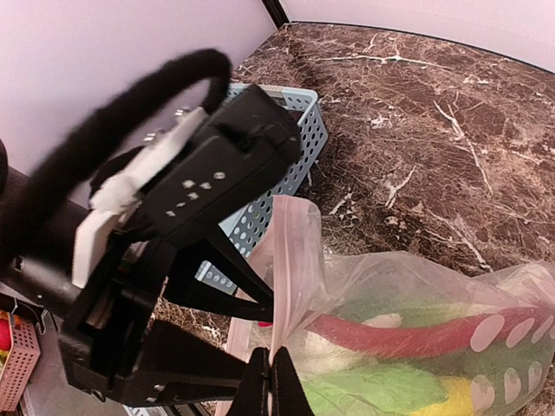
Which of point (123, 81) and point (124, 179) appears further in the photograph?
point (123, 81)

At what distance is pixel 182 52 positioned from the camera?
587 mm

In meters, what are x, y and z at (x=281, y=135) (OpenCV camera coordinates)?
(0.003, -0.018, 0.073)

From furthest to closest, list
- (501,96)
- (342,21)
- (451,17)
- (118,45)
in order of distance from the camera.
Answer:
(342,21) > (118,45) > (451,17) > (501,96)

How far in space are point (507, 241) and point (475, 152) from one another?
0.124m

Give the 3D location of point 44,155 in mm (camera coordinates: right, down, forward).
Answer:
(-451, -106, 471)

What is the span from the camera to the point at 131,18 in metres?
0.475

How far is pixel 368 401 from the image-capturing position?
202 millimetres

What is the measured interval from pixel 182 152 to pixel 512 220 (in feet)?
1.162

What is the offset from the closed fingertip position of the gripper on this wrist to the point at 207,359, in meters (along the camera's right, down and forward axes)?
(-0.025, 0.007, 0.011)

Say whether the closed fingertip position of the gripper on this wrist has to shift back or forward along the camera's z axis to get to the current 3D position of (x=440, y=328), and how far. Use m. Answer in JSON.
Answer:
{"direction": "forward", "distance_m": 0.135}

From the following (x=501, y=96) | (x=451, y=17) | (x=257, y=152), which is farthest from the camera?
(x=451, y=17)

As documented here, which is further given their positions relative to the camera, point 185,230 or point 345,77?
point 345,77

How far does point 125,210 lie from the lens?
0.083 metres

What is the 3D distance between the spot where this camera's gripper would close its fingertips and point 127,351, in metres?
0.055

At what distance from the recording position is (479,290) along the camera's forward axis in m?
0.237

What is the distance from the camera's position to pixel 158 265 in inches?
4.58

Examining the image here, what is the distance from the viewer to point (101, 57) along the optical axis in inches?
18.57

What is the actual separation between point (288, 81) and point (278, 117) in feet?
1.686

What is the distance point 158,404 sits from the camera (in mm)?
112

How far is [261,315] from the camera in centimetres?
17.2

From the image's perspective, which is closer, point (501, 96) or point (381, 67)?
point (501, 96)

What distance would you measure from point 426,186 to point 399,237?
0.075 metres

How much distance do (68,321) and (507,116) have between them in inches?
19.45

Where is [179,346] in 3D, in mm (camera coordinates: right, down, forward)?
(-34, 51, 100)

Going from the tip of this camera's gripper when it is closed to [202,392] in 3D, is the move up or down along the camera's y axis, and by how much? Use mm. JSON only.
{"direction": "down", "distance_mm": 34}

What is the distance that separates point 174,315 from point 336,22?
2.281ft
